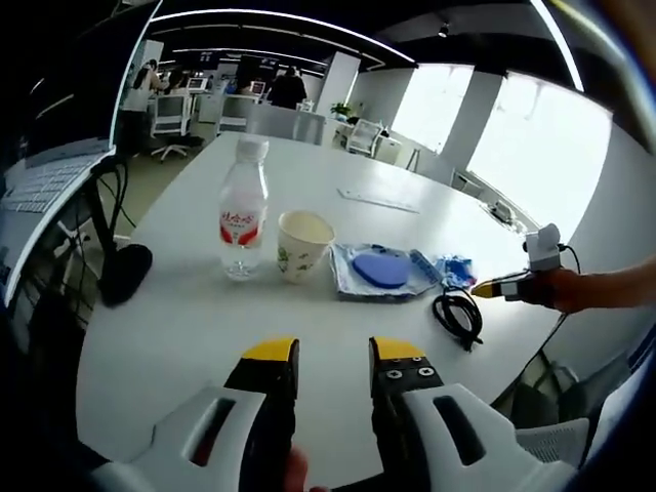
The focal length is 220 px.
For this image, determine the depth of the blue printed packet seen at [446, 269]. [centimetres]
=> 41.8 cm
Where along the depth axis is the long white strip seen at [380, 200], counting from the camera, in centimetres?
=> 65.0 cm
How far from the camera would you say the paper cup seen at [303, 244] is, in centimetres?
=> 24.5 cm
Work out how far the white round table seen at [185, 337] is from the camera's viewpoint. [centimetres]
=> 17.5 cm
